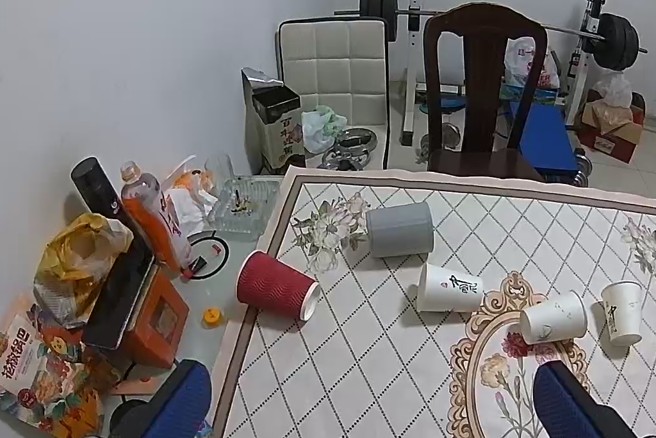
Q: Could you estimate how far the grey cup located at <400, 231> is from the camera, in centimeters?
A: Approximately 62.2 centimeters.
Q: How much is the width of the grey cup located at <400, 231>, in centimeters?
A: Approximately 10.3 centimeters.
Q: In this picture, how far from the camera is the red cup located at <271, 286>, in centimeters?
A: Approximately 56.1 centimeters.
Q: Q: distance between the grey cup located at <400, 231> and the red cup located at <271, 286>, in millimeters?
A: Approximately 216 millimeters.
